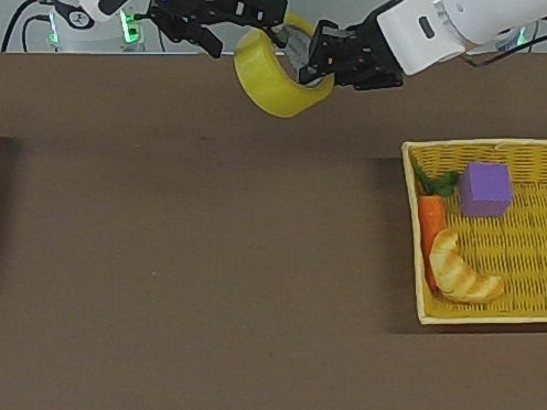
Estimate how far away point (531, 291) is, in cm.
96.2
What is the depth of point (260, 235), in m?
1.019
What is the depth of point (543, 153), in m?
1.052
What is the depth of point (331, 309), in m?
0.948
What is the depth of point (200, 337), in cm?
92.2
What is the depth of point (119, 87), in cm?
120.0
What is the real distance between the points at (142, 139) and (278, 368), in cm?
45.4
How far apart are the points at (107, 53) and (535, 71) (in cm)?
82.4
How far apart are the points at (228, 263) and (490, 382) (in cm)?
39.2
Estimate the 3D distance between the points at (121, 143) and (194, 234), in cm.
22.0
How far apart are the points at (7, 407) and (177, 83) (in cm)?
59.9
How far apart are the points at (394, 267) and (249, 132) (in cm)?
33.5
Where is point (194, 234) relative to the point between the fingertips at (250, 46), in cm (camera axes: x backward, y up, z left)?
-24.1, -23.5, 9.3
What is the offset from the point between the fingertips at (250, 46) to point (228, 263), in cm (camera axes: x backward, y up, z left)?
-21.4, -27.6, 4.0
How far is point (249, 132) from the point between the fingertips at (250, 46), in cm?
36.9
